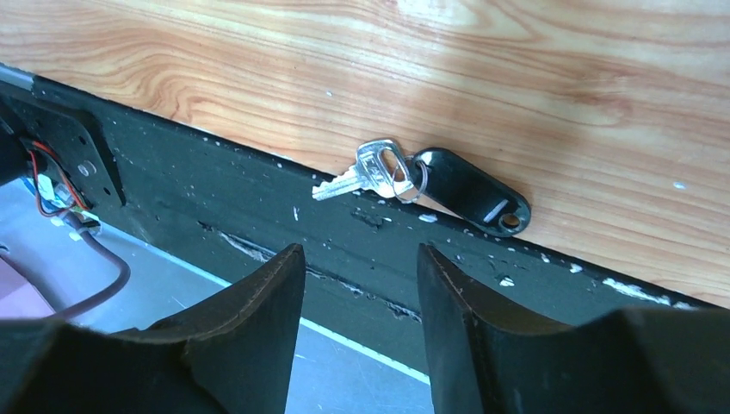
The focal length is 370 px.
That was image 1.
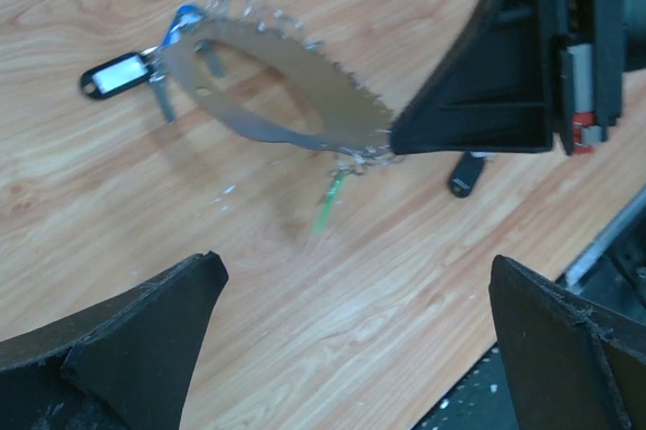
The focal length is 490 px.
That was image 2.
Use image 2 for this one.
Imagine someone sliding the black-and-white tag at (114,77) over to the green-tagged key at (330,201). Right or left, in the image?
Right.

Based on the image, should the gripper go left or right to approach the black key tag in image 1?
Right.

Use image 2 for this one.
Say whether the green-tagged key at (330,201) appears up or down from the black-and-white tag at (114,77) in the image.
Down.

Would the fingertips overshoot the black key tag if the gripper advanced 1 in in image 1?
Yes.

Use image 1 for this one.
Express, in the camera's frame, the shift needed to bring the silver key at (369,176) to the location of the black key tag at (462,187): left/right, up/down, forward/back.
1.4 in right, 0.2 in down and 0.7 in back.

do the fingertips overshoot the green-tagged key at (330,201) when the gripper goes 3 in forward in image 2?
No.

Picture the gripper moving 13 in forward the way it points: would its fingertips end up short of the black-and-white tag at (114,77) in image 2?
No.

